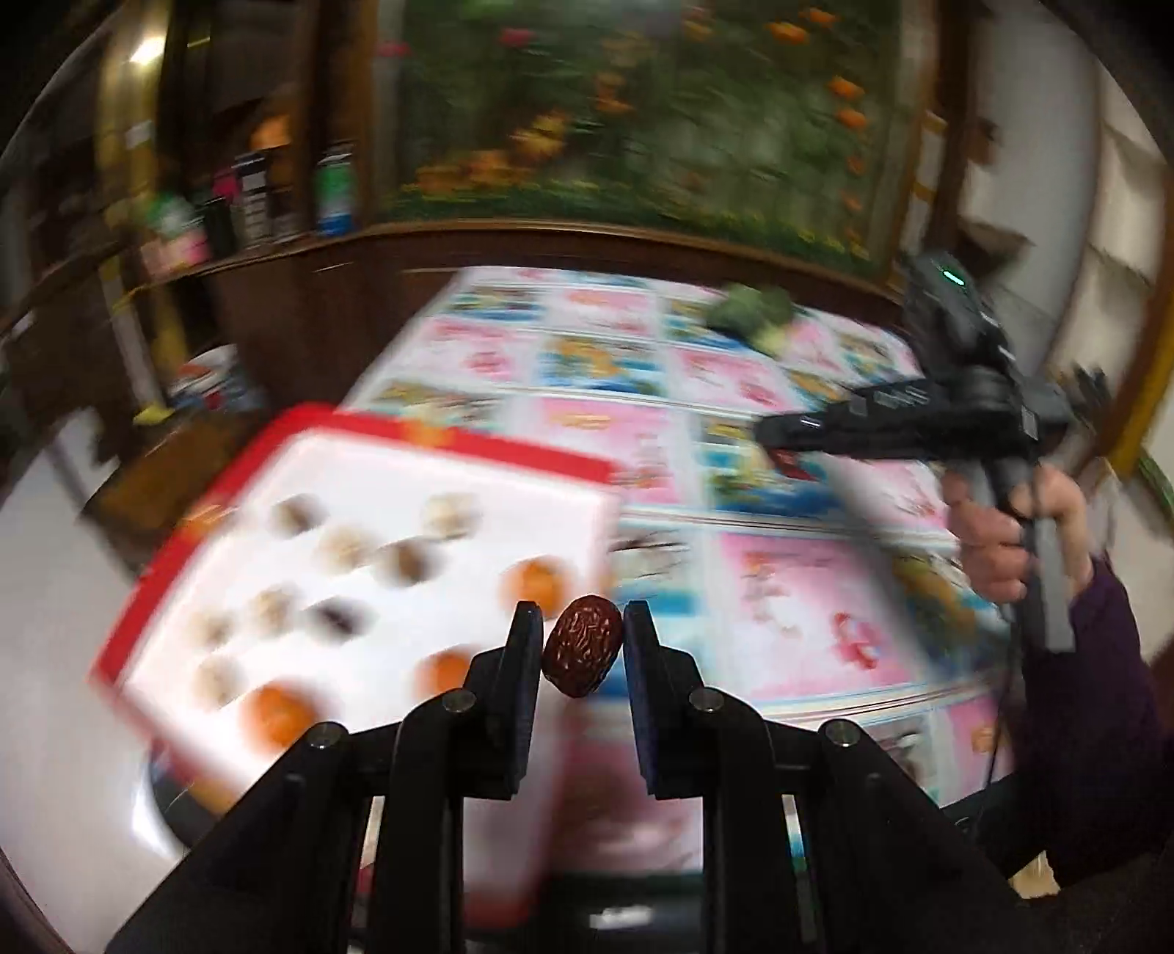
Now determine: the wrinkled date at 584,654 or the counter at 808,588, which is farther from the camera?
counter
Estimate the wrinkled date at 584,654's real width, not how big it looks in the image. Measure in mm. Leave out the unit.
18
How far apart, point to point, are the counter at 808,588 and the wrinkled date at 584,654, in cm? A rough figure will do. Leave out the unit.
22
